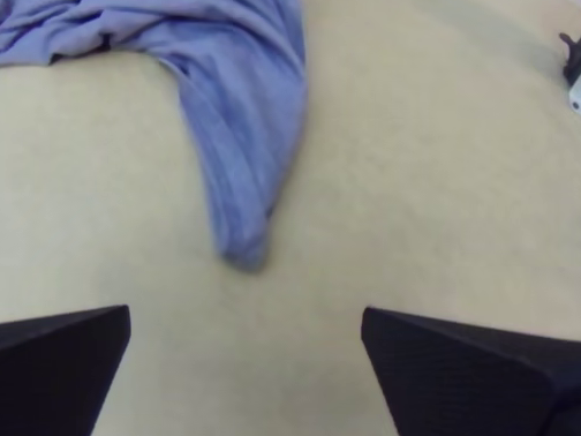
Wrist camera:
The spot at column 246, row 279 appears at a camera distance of 21 centimeters.
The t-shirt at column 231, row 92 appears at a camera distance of 23 centimeters.
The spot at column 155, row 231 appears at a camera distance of 21 centimeters.
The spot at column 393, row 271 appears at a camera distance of 22 centimeters.
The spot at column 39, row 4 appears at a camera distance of 27 centimeters.
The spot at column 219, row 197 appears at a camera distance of 21 centimeters.
